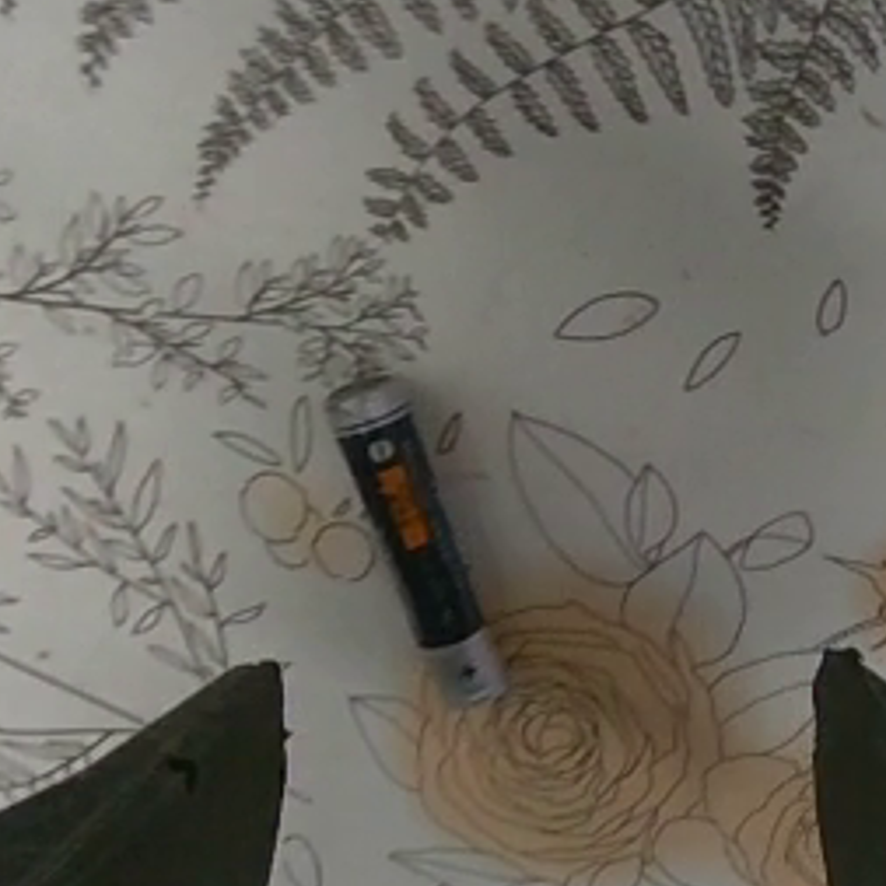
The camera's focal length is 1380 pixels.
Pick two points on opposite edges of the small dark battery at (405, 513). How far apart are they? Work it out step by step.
True size ≈ 4.4 cm
Edges: (360, 384), (471, 701)
Size in pixels = √((471 − 360)² + (701 − 384)²) = 336 px
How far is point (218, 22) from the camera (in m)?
0.16
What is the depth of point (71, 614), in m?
0.19
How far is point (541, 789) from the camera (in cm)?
18.7
